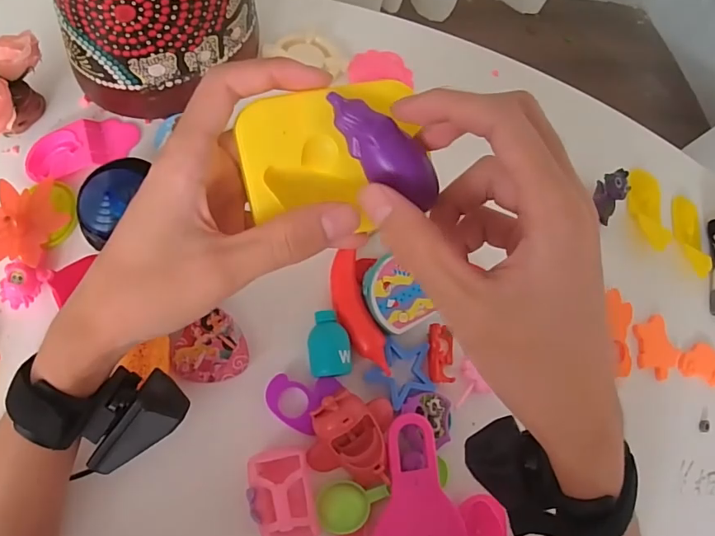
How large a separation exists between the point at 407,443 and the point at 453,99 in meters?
0.219

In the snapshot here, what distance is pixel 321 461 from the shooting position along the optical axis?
11.64 inches

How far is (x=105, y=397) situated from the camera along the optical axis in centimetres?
23.1

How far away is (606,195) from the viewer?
386mm

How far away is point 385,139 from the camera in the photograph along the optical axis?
204 millimetres

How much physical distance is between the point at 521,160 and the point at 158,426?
212 millimetres

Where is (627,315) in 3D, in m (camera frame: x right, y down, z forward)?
(0.229, 0.030, 0.383)

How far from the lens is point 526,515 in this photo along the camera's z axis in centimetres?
21.7

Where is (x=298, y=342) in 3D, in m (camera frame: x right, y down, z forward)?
(-0.039, 0.049, 0.334)

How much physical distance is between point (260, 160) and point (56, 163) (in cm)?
20.6

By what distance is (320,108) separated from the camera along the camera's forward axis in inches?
8.19

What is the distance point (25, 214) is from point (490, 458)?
0.322 metres

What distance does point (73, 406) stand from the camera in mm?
203

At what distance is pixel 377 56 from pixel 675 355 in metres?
0.356

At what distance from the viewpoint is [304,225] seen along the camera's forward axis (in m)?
0.201

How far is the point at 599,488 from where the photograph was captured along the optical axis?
18.9cm

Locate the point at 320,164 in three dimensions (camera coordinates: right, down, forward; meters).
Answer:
(-0.015, -0.044, 0.213)
